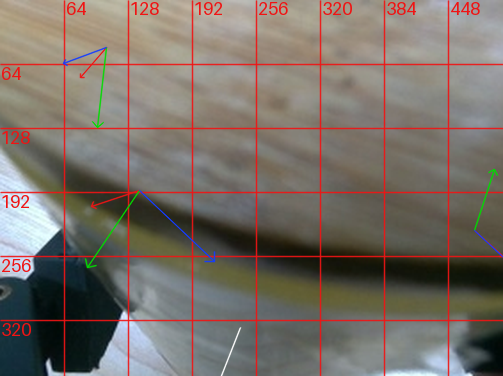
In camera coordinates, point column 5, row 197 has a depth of 19 cm.
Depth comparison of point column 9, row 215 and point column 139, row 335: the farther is point column 9, row 215.
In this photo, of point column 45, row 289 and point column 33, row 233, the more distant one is point column 33, row 233.
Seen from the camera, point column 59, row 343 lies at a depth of 7 cm.
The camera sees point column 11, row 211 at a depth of 19 cm.
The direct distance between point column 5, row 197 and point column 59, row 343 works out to 16 cm.
